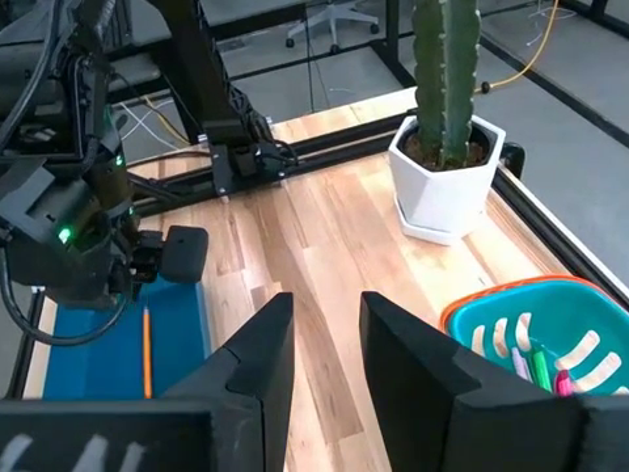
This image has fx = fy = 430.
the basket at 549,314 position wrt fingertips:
26.8 cm right / 18.2 cm down / 30.0 cm forward
